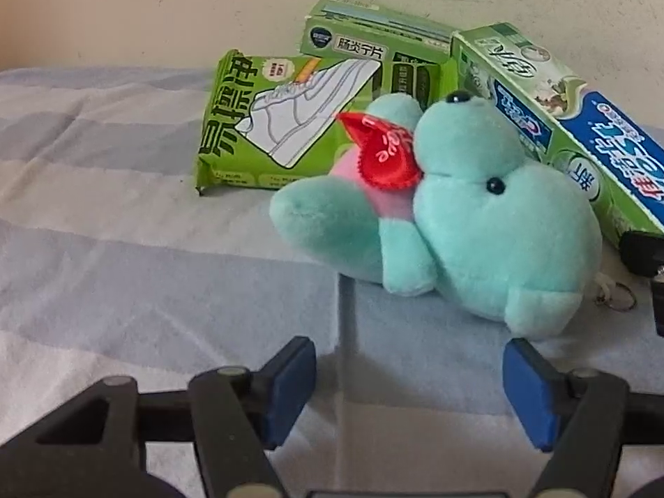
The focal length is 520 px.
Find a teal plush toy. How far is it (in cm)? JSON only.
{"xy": [441, 202], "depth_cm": 15.5}
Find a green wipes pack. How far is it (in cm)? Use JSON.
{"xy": [270, 130], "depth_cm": 22.9}
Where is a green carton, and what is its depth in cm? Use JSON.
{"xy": [340, 26], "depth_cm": 29.0}
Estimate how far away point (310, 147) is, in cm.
22.4
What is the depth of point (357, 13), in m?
0.317
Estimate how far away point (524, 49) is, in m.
0.262
